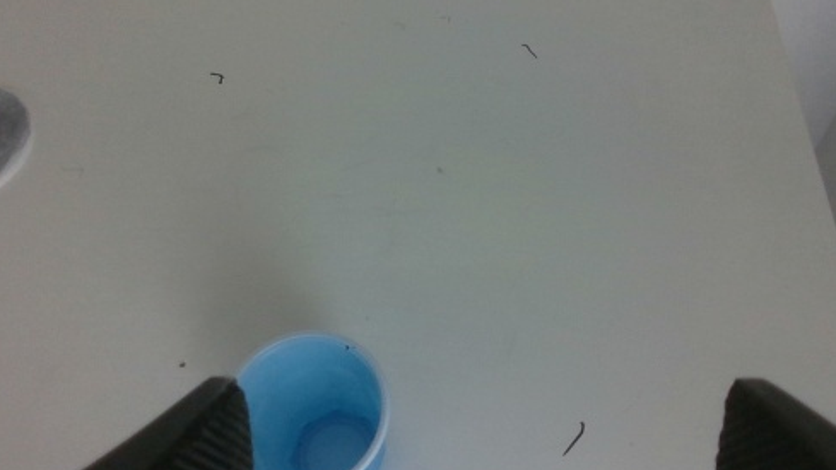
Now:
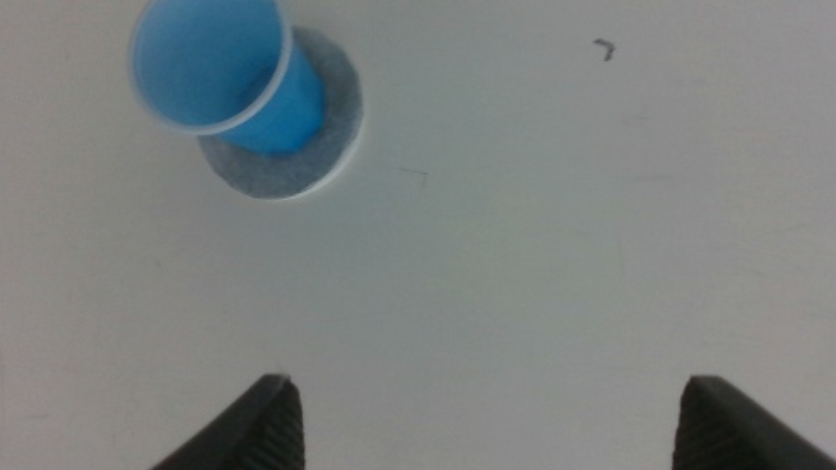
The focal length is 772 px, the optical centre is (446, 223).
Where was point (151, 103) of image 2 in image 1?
out of view
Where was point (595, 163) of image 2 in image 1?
[238, 138]
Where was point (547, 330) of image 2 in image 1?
[199, 255]
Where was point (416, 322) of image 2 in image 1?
[89, 264]
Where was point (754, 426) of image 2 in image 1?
on the gripper
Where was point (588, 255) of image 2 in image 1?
[232, 199]
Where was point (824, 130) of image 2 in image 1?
[396, 102]
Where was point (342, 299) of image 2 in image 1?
[24, 256]
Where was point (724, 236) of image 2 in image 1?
[331, 174]
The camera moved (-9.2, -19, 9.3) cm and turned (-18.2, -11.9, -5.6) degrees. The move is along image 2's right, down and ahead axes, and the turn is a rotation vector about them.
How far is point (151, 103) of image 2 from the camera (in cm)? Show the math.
Same point in image 1: out of view, so can't triangulate
Estimated depth ≈ 31.8 cm
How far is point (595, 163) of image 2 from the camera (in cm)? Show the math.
Same point in image 1: (238, 138)
Lens distortion: small
Without the rotation = (238, 138) rotated by (18.2, 11.9, 5.6) degrees = (415, -135)
Disparity in y = -135 - 163 = -298 px
Pixels from centre = -135 - 223 = -358 px
Depth = (focal length · move down - pixels from centre · move ahead) / disparity = (772 · (-19) - (-358) · 9.3) / (-298) = (-14668 - (-3329.4)) / (-298) = -11338.6 / (-298) = 38.0 cm
